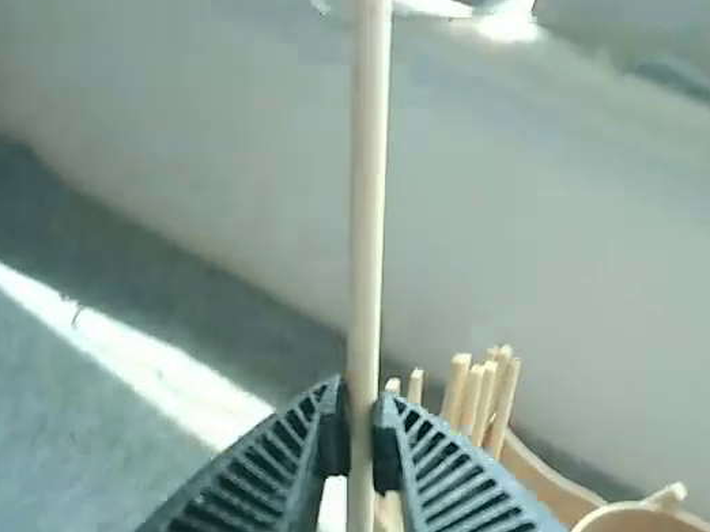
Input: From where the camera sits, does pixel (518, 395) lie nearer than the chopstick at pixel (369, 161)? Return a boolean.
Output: false
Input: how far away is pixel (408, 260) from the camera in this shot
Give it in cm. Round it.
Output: It's 49 centimeters away.
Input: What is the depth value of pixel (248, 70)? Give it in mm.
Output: 491 millimeters from the camera.
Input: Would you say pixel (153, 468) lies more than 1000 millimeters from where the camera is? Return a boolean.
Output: false
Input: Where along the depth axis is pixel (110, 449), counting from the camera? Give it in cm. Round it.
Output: 40 centimeters, roughly.
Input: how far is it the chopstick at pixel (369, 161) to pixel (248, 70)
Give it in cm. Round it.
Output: They're about 41 centimeters apart.
